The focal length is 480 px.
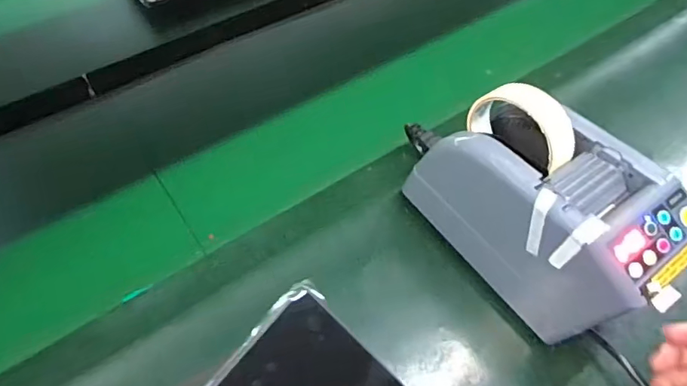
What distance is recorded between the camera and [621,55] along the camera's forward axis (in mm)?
709

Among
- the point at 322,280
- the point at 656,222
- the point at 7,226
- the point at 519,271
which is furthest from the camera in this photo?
the point at 7,226

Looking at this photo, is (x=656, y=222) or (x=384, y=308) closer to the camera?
(x=656, y=222)

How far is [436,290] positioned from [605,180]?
0.174m

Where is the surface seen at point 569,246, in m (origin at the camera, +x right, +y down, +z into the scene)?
(0.161, 0.038, 0.365)

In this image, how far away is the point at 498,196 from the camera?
0.408 m

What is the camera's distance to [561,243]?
371 millimetres

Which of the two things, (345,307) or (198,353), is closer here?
(198,353)

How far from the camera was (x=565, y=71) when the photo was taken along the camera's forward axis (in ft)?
2.218

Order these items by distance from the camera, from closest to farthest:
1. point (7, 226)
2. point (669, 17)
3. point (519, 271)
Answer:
point (519, 271) < point (7, 226) < point (669, 17)

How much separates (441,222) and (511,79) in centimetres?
29.0

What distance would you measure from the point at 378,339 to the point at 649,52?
0.582 m

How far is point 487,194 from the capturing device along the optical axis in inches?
16.47

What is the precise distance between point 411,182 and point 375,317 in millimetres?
138

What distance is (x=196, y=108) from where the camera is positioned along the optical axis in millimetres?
909

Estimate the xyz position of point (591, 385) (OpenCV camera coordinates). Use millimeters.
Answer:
(209, 163, 439)

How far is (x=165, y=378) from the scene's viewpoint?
39.5 centimetres

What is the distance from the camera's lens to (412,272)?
0.486m

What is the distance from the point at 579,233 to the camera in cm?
35.9

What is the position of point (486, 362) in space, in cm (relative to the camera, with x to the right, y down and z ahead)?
(12.4, 14.8, 44.4)

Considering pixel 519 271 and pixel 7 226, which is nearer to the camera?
pixel 519 271

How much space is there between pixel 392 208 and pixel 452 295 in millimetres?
107

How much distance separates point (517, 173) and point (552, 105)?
0.199ft
